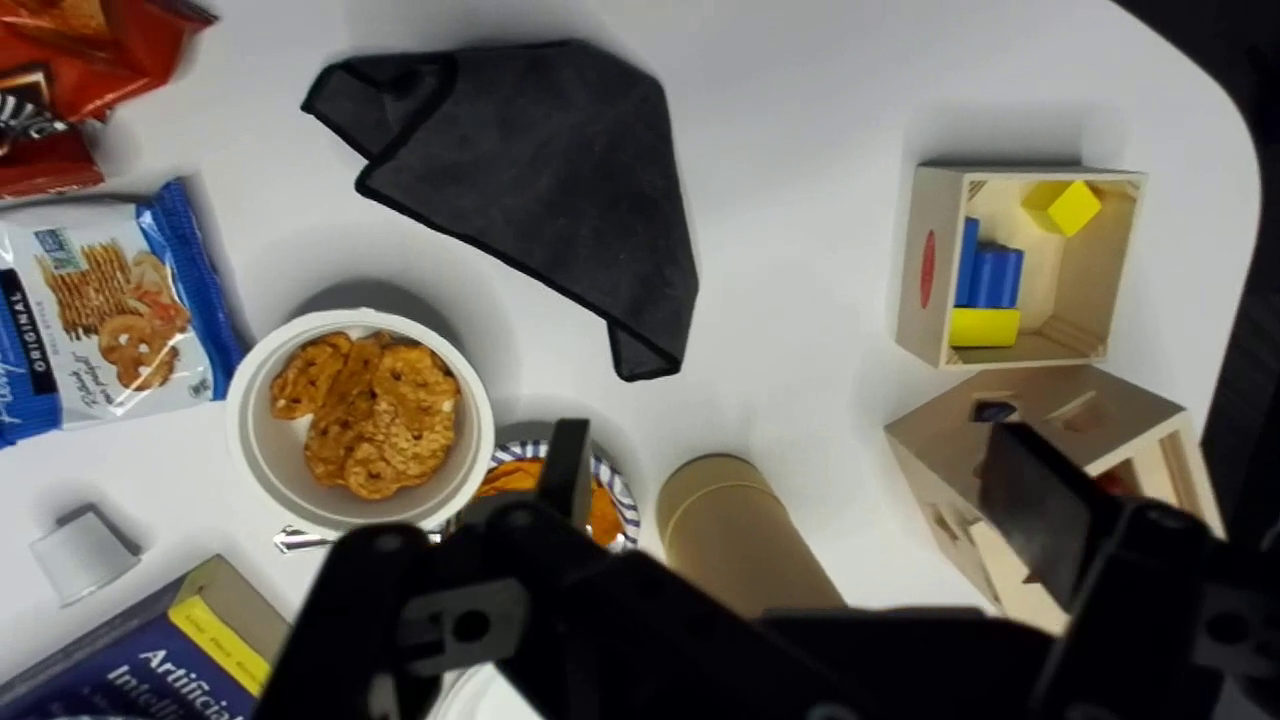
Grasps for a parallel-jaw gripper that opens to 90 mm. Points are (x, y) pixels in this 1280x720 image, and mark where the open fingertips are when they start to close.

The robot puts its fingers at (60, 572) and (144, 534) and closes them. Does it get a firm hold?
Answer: Yes

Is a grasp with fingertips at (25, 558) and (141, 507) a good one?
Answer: Yes

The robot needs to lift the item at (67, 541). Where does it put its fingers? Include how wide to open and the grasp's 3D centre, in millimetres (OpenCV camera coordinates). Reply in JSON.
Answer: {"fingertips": [[48, 515], [138, 574]], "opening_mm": 66, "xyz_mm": [-367, 122, 490]}

